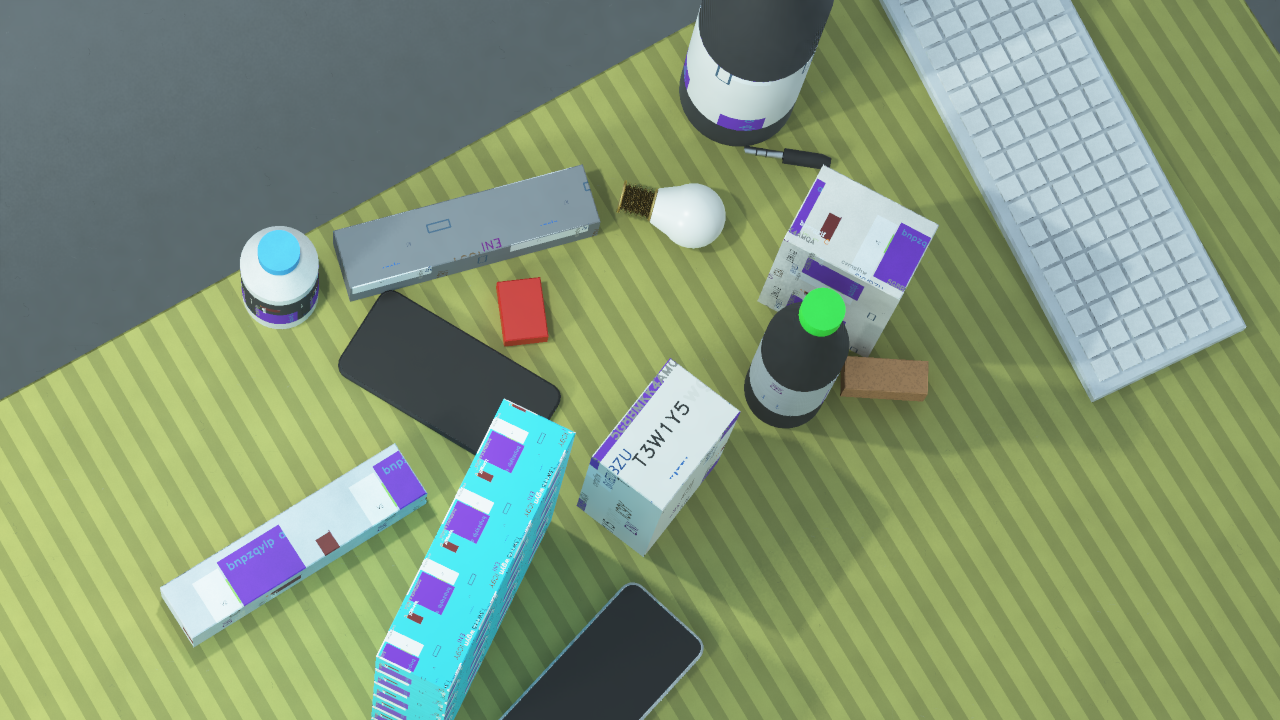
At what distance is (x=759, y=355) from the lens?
9.029 feet

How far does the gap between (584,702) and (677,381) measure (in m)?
0.260

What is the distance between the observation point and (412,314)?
9.314 ft

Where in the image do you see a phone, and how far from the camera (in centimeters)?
(439, 372), 283.0 centimeters

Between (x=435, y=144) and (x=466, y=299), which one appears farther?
(x=435, y=144)

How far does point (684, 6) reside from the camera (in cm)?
366.2

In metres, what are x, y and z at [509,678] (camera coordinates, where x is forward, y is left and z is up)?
(2.788, 0.094, -0.229)

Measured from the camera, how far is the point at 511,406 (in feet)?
8.339

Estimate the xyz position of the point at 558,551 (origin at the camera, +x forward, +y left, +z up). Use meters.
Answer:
(2.813, 0.059, -0.139)

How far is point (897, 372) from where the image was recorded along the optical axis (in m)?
2.841

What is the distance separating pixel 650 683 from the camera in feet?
9.143

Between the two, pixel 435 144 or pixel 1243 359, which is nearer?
pixel 1243 359

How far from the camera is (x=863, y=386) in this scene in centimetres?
283.6

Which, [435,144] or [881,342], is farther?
[435,144]

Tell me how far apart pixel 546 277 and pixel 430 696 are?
1.408 feet

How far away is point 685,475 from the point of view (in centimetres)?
266.4

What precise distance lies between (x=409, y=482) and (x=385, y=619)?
101mm

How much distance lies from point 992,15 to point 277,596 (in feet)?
2.270
